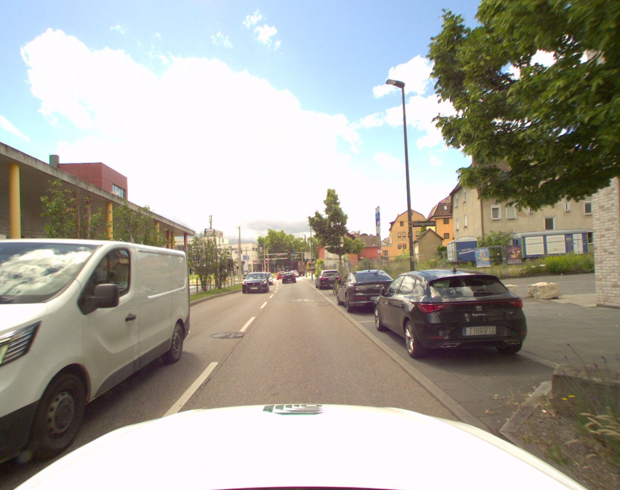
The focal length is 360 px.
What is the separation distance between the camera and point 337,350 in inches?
268

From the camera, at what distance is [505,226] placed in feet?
129

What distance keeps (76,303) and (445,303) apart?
15.9 feet

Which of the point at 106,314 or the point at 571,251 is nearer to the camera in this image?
the point at 106,314

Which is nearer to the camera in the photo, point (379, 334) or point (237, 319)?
point (379, 334)

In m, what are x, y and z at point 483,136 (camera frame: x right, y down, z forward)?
(1.44, -0.88, 3.19)

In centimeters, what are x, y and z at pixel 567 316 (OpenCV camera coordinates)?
(644, 182, 947)

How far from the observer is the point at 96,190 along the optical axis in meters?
15.9

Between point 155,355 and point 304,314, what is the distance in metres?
7.74

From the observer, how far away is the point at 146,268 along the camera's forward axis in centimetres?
478

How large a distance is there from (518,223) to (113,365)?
1685 inches

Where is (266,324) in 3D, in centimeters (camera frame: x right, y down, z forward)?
(-126, 225, 1010)

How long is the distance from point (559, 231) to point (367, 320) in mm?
33149

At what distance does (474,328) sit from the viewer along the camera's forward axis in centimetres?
551

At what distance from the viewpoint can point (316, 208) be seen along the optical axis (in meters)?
20.7

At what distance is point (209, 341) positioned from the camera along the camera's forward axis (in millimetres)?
7725

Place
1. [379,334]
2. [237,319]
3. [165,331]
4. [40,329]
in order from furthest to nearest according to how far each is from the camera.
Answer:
[237,319], [379,334], [165,331], [40,329]

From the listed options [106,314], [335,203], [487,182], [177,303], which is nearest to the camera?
[106,314]

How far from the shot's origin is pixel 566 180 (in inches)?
126

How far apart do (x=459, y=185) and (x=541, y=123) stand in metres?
1.27

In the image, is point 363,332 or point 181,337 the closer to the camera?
point 181,337

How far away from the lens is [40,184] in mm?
13898

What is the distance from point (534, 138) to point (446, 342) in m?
3.61
